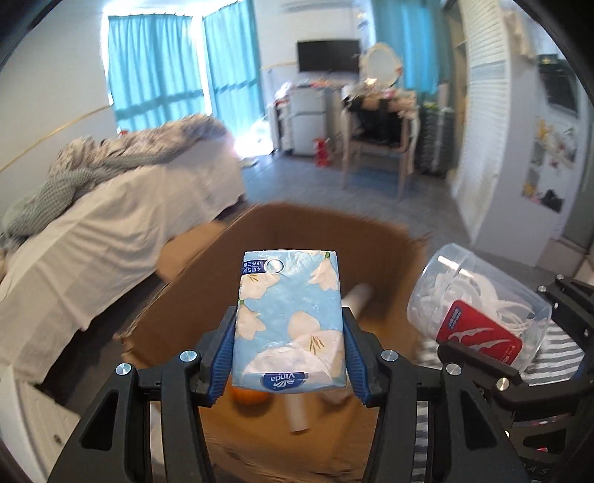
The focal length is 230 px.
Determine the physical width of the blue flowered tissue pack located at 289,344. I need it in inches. Roughly 1.9 inches.
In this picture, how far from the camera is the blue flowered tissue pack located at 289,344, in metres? Roughly 0.093 metres.
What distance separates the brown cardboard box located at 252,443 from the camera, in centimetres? Roughly 20.1 centimetres.
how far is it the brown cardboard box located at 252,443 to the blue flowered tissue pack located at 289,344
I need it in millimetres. Roughly 219 millimetres.
